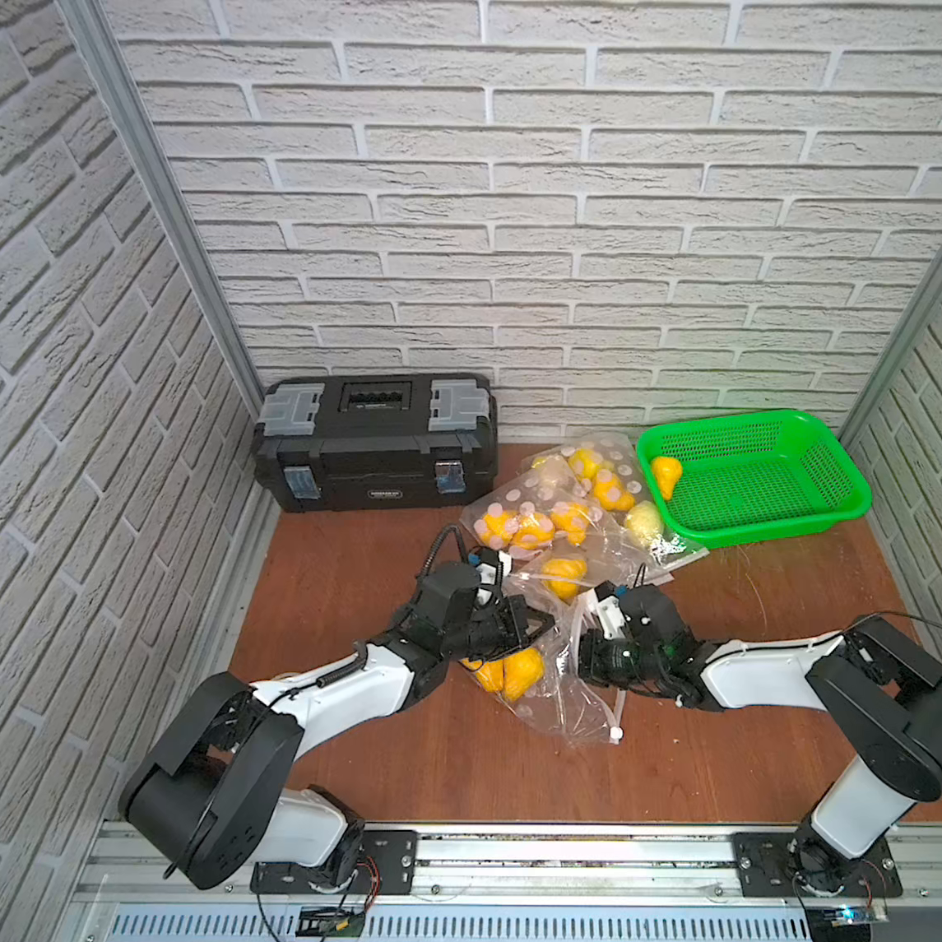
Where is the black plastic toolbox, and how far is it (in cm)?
(378, 441), 98.4 cm
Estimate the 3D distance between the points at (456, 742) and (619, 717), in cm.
23.6
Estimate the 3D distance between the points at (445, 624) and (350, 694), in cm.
16.1
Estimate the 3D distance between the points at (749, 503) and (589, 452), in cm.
32.0
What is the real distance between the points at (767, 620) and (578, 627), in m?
0.355
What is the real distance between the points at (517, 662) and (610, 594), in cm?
16.8
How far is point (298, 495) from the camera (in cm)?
103.8
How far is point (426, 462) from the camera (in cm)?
100.2
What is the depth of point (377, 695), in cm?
58.5
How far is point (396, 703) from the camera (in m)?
0.620
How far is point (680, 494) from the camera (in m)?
1.144
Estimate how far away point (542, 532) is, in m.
1.001
